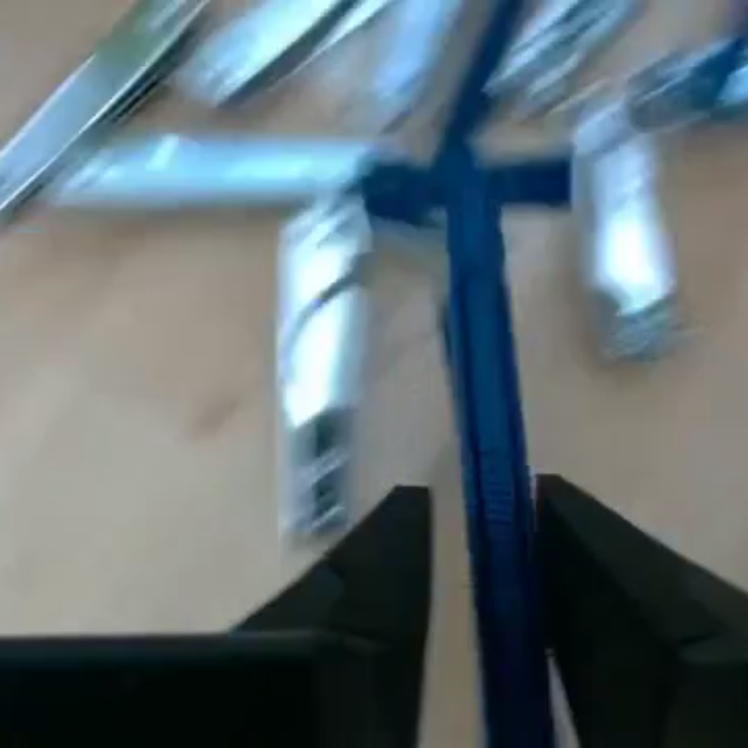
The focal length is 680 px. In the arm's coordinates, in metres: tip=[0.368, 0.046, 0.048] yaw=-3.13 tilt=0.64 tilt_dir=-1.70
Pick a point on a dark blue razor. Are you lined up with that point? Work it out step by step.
Dark blue razor: pixel (478, 354)
Where the gripper would land if lowered straight down: (479, 498)
Gap right in the image ≈ 0.000 m
Gap up in the image ≈ 0.024 m
Image right, in the arm's axes = (cos(yaw), sin(yaw)) = (cos(-3.13), sin(-3.13)) = (-1.000, -0.012)
Image up, in the arm's axes = (-sin(yaw), cos(yaw)) = (0.012, -1.000)
Move = gap right × image right + gap up × image up = 0.000 × (-1.000, -0.012) + 0.024 × (0.012, -1.000) = (0.000, -0.024) m
Target = tip + move = (0.368, 0.046) + (0.000, -0.024) = (0.368, 0.022) m
Distance to move = √(0.000² + (-0.024)²) = 0.024 m
Lined up (within 0.02 m)? 0.024 ≥ 0.02, so no
